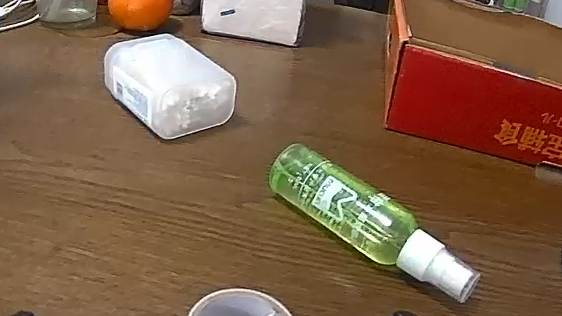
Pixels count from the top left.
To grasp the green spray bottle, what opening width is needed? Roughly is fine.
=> 32 mm
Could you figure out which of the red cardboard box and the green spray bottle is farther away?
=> The red cardboard box
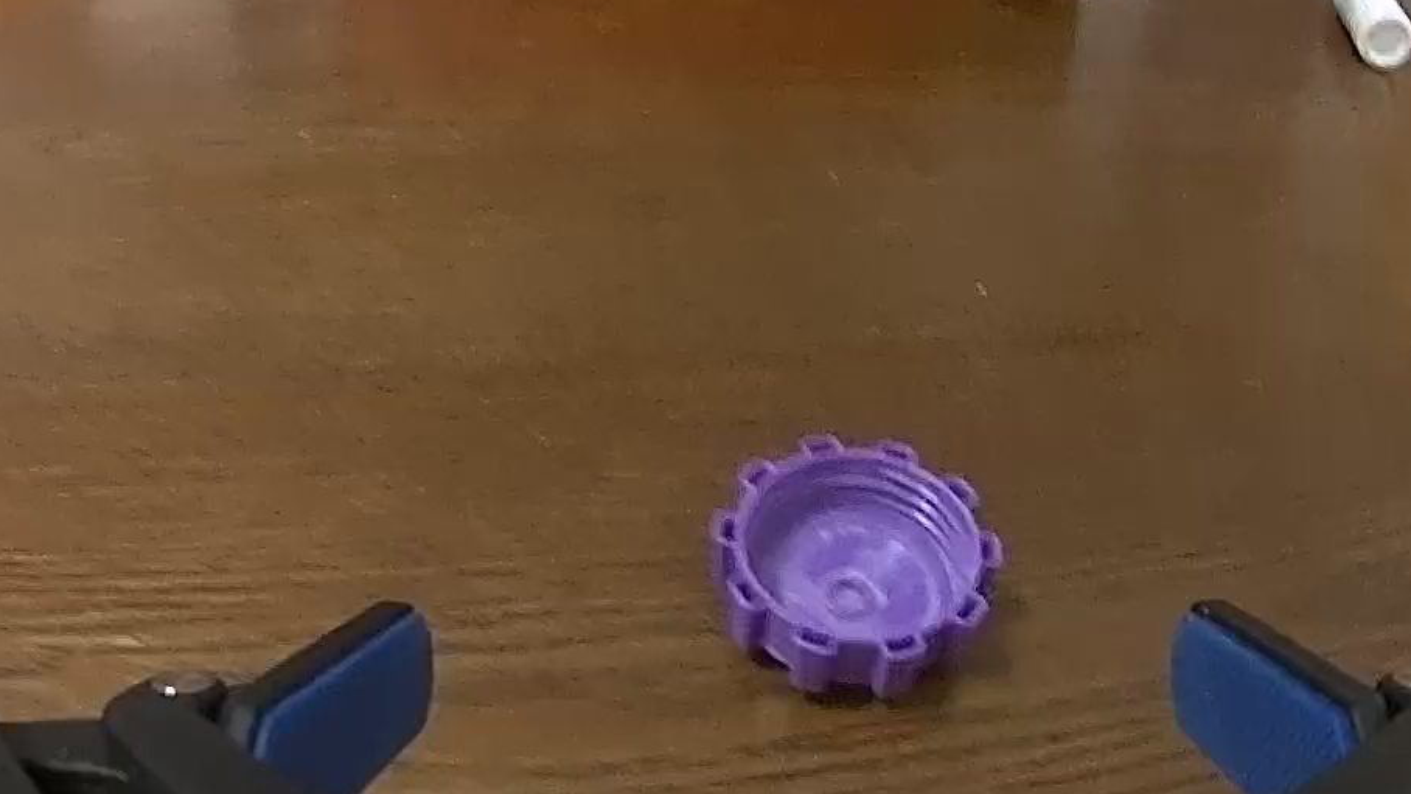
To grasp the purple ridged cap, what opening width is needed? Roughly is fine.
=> 54 mm
